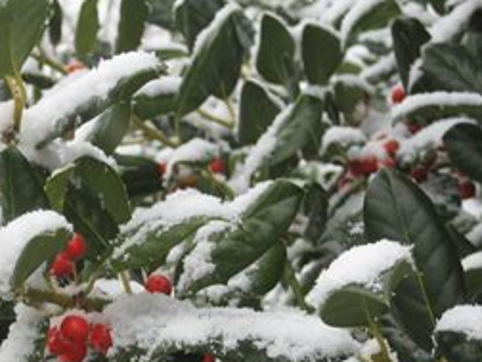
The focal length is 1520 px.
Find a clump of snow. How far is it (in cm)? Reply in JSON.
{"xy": [222, 330], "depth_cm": 48.4}
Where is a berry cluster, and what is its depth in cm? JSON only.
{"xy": [77, 339], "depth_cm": 48.2}
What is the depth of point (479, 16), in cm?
72.4
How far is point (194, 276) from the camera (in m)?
0.51
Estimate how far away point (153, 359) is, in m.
0.48
